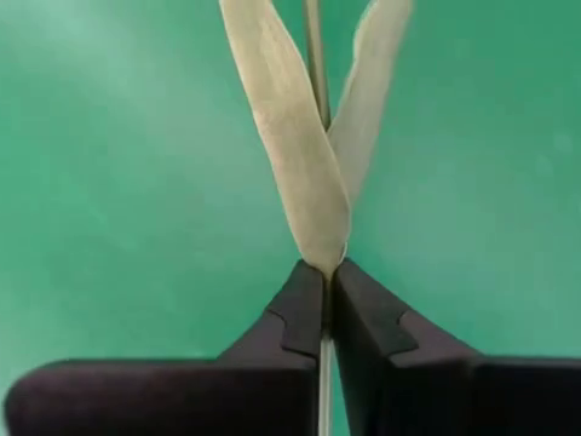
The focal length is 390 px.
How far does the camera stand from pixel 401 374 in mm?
56

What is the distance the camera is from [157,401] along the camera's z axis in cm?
3.4

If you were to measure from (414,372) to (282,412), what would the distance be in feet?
0.08

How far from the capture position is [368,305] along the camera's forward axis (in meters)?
0.08

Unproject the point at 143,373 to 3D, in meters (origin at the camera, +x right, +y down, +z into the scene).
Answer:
(-0.013, 0.014, 0.034)

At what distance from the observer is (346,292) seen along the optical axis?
0.08m

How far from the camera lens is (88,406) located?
34mm

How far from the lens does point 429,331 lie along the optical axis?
67 millimetres

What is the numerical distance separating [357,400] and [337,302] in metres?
0.02

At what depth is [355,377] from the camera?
0.08 metres

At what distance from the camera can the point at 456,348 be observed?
0.200 ft

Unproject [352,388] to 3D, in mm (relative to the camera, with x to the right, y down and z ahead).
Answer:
(13, 35, 81)

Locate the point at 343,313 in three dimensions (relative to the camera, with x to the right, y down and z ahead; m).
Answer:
(0.011, 0.020, 0.084)

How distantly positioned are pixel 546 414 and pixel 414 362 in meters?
0.02

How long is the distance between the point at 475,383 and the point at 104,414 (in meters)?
0.04

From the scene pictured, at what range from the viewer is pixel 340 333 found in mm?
88

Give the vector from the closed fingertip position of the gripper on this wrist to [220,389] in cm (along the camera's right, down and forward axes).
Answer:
(-1.4, -0.3, -7.5)

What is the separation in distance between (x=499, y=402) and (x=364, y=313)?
38 mm
